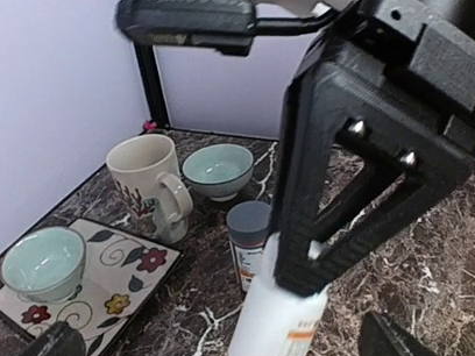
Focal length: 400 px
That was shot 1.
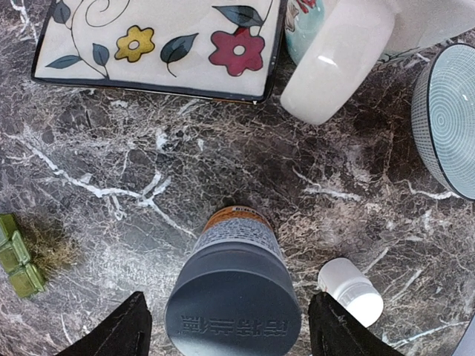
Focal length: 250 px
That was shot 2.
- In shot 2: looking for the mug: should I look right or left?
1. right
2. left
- 1
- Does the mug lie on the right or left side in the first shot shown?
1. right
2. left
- 2
